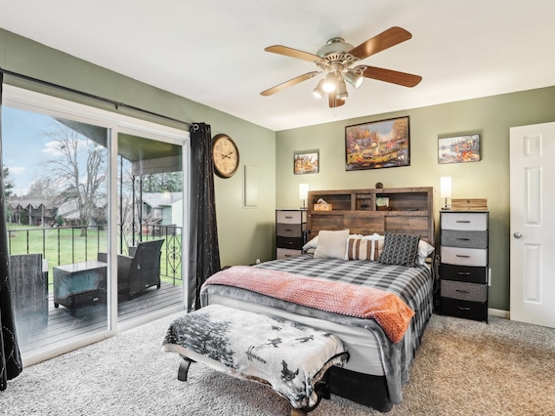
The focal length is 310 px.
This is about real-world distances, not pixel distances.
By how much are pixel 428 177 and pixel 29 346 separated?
4.64m

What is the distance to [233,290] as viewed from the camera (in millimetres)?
2638

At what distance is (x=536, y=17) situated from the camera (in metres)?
2.20

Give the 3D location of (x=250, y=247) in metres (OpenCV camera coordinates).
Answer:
(-0.42, 0.61, 4.78)

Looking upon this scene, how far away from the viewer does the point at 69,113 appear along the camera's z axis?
2.69 m

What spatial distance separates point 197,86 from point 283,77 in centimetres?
96

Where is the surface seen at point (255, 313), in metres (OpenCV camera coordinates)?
(-0.17, 0.80, 2.35)

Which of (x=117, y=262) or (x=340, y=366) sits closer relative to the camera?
(x=340, y=366)

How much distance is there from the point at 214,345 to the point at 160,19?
227cm

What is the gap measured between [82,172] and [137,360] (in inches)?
71.0

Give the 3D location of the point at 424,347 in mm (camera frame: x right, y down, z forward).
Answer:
(1326, 1258, 2855)

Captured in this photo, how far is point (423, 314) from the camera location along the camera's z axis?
9.73ft

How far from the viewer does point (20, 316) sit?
2509 millimetres

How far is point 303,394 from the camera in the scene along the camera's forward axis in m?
1.66

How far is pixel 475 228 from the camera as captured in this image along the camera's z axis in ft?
11.4

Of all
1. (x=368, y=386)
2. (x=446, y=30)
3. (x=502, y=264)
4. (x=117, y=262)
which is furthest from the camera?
(x=502, y=264)

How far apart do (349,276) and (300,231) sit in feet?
5.76

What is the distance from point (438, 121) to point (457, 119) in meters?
0.21

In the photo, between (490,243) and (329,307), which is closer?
(329,307)

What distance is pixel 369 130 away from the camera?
451 centimetres

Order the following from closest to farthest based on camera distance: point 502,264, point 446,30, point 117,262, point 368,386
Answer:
point 368,386 < point 446,30 < point 117,262 < point 502,264

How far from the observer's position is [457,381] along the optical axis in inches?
90.4

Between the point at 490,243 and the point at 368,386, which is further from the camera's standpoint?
the point at 490,243
